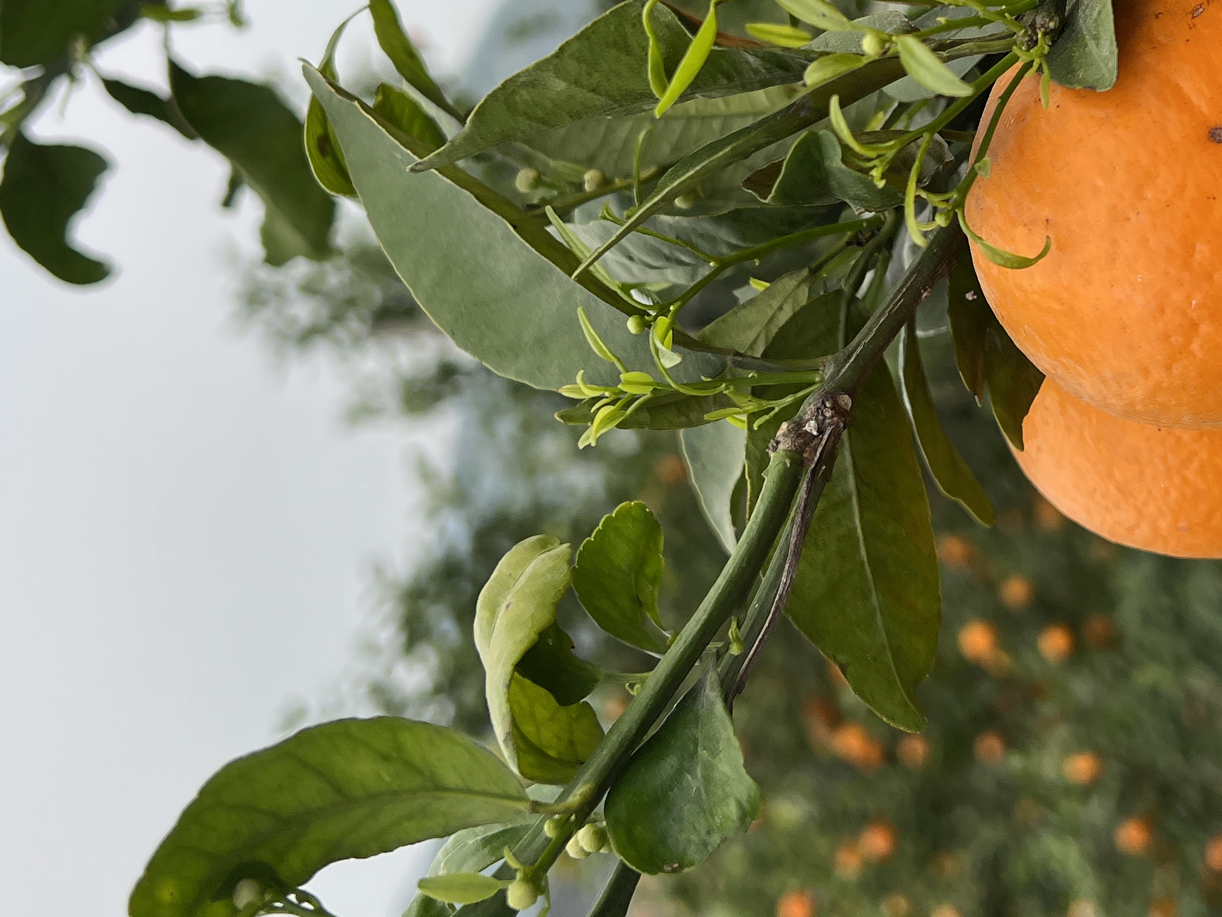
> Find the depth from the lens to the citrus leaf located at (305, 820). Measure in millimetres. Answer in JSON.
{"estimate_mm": 299}
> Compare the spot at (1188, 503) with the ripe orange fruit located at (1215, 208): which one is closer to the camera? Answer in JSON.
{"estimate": "ripe orange fruit located at (1215, 208)"}
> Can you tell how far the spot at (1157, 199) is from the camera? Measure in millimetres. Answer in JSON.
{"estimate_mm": 294}
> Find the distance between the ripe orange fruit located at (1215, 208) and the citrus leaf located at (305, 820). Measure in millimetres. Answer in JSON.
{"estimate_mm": 175}
